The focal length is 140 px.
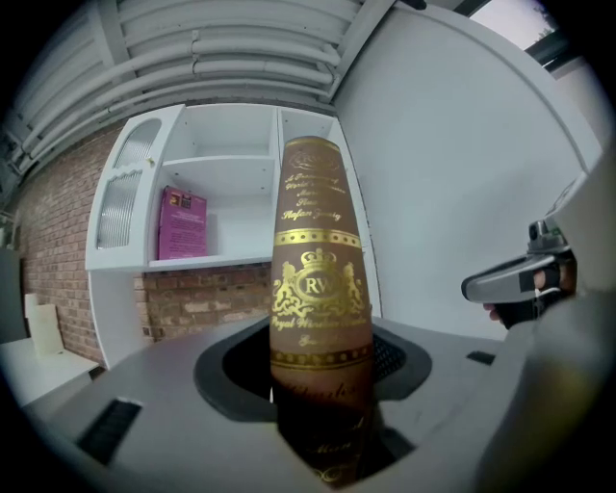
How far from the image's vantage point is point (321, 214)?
0.264ft

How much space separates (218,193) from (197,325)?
60.0 centimetres

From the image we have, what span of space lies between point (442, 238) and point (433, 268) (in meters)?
0.14

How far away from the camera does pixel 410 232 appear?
2.097 ft

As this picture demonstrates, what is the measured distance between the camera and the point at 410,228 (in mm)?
638

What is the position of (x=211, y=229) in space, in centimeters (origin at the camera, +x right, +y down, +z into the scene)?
(-42.0, -6.5, 54.2)

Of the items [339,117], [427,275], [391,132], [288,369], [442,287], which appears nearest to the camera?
[288,369]

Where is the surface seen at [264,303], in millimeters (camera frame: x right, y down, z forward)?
(-214, 271, 624)

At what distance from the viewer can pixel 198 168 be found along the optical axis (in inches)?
14.83

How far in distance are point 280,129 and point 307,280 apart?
2.006ft

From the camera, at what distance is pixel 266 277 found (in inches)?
25.50

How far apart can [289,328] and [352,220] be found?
0.07 m

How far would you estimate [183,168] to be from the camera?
35.1cm

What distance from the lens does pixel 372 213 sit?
880mm

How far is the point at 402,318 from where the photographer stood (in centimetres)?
69.4

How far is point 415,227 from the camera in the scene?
0.61 metres

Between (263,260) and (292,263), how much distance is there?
1.396 feet

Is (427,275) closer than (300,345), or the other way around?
(300,345)

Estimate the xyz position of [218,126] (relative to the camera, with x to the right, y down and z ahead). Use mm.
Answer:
(-419, -541, 487)

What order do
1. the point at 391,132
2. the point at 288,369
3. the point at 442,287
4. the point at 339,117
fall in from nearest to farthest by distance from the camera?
the point at 288,369 → the point at 442,287 → the point at 391,132 → the point at 339,117

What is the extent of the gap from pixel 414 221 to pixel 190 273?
1.07 metres

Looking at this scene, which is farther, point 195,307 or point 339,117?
point 339,117

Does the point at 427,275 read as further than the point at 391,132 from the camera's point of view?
No
